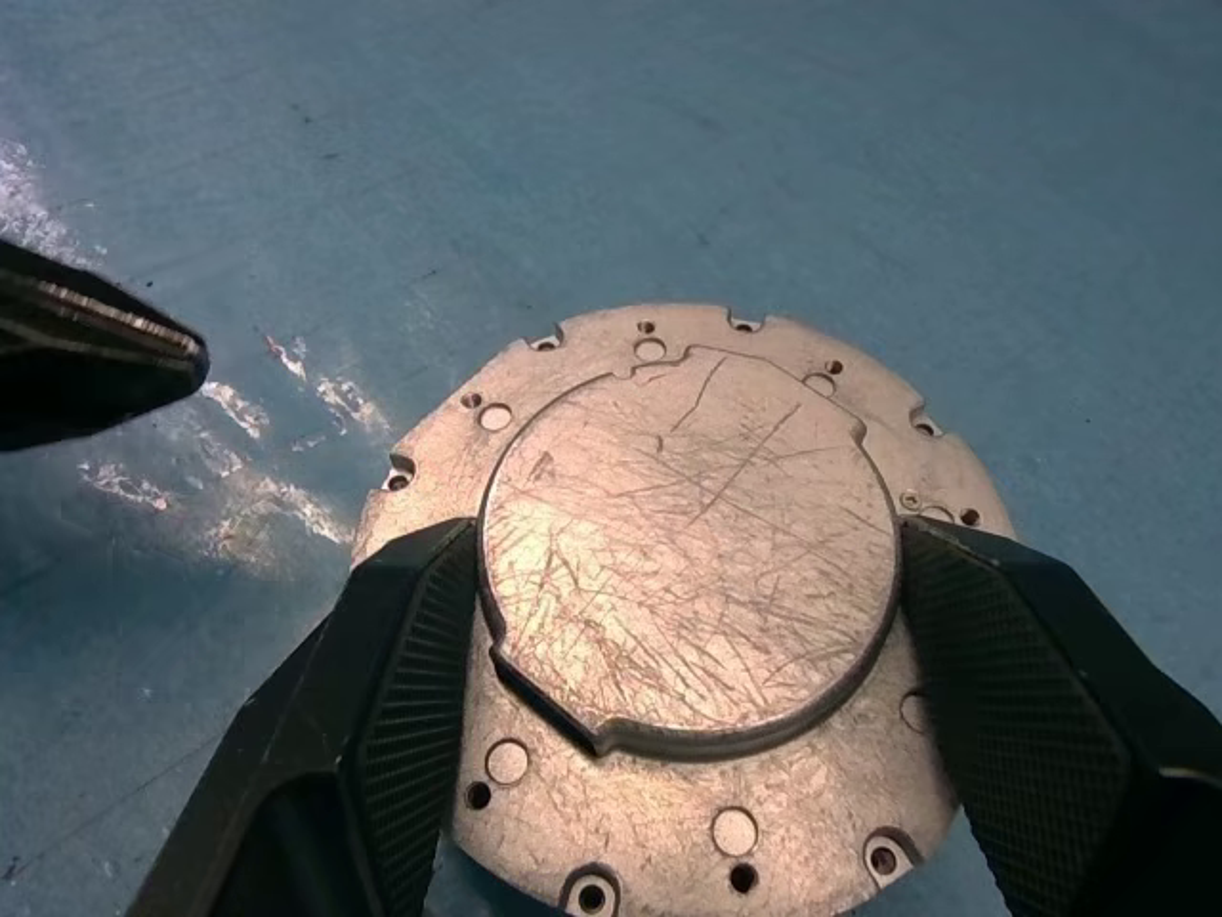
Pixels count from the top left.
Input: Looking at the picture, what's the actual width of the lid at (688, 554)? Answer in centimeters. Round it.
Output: 5 centimetres
